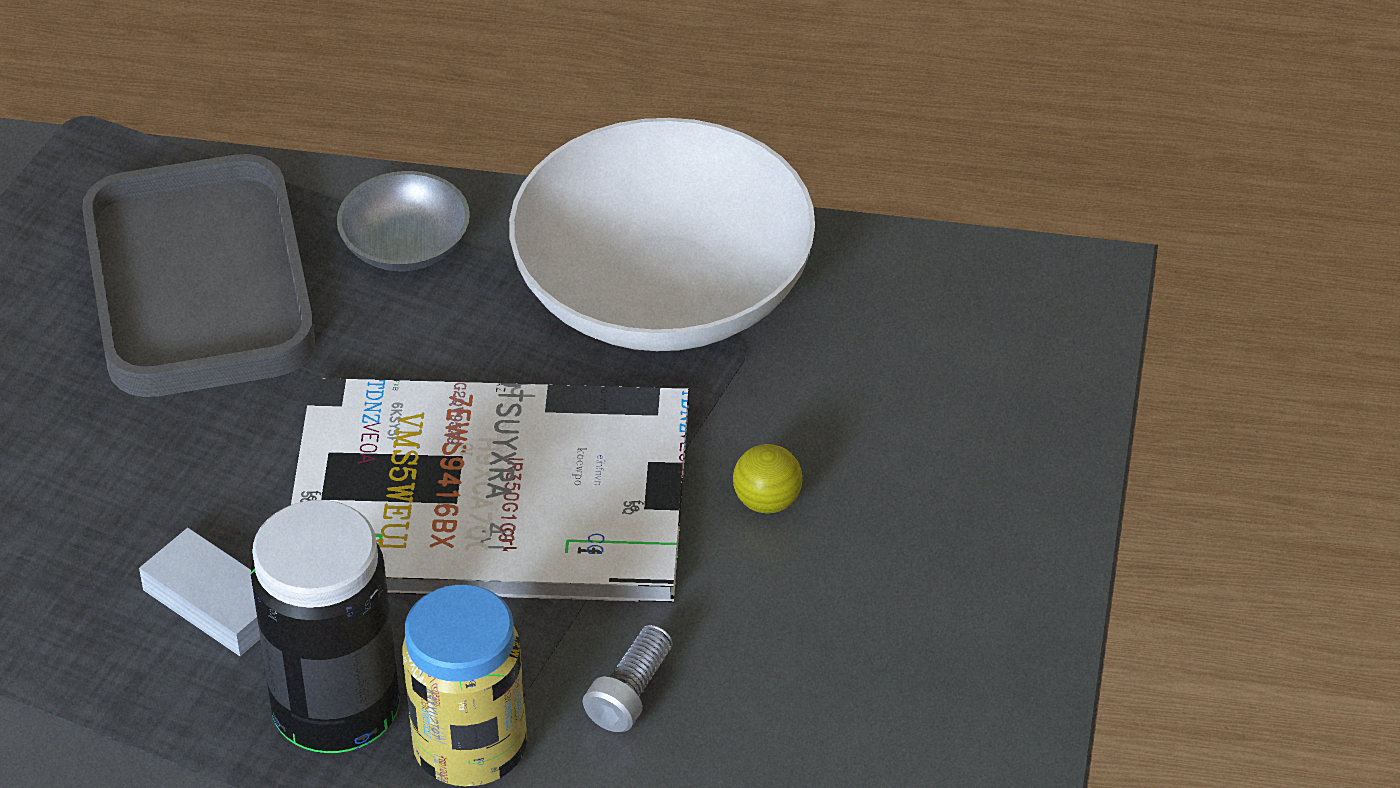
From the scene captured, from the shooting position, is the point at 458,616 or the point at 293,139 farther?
the point at 293,139

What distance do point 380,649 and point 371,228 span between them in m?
0.395

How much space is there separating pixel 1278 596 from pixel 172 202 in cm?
102.3

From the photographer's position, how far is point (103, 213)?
2419 mm

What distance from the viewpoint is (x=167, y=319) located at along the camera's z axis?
7.731ft

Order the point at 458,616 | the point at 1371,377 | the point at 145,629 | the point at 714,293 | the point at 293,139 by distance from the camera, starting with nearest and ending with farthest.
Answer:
the point at 458,616, the point at 145,629, the point at 714,293, the point at 1371,377, the point at 293,139

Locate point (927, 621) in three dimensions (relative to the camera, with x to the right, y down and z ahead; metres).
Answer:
(0.128, 0.128, 2.193)

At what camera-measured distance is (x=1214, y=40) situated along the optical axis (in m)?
3.468

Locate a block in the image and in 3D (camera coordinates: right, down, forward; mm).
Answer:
(205, 589), at (-277, 110, 2190)

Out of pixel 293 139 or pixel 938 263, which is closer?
pixel 938 263

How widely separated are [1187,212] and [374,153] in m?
0.701

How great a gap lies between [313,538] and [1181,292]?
1354 millimetres

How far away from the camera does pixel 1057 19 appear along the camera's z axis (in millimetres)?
3490

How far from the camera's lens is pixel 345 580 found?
2.036m

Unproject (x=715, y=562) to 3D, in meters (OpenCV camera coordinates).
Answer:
(0.009, 0.096, 2.225)

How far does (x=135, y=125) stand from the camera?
3414 millimetres

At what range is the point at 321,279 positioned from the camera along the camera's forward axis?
238.2 centimetres

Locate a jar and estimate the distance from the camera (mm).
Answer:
(325, 626), 2048 mm

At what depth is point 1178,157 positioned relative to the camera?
132.54 inches
